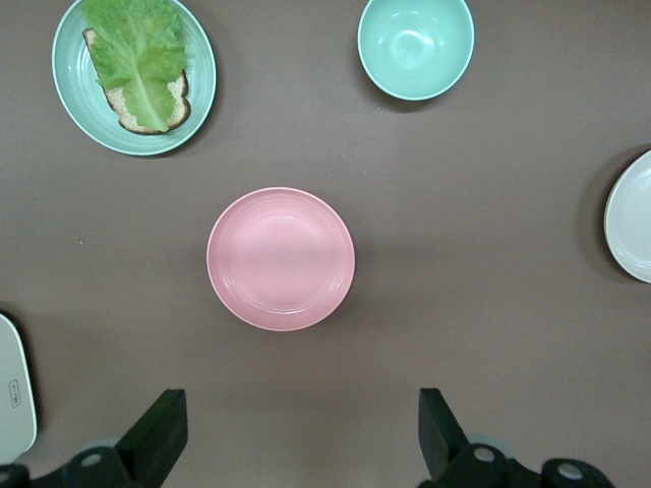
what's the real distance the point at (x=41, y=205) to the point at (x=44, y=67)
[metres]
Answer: Around 0.180 m.
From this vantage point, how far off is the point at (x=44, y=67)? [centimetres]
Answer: Somewhere near 50.3 cm.
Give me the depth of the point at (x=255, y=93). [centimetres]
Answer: It's roughly 51.1 cm from the lens.
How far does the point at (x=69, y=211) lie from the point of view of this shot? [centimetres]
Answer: The depth is 53.8 cm.
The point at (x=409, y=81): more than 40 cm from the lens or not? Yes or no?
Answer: Yes.
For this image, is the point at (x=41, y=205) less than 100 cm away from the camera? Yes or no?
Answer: Yes.
